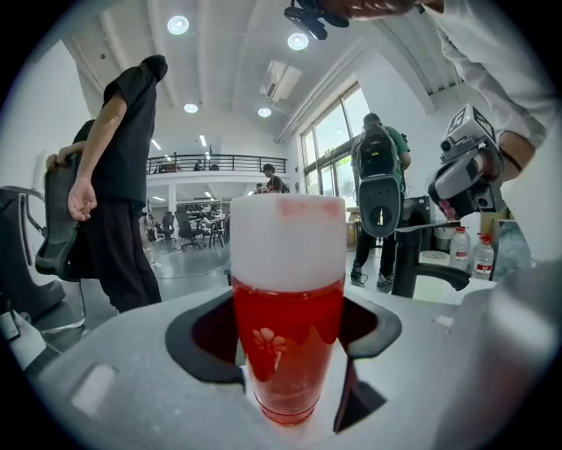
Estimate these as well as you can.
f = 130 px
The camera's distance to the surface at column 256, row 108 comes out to 4.63 metres.
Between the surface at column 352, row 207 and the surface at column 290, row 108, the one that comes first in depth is the surface at column 352, row 207.
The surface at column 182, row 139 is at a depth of 4.90 metres.
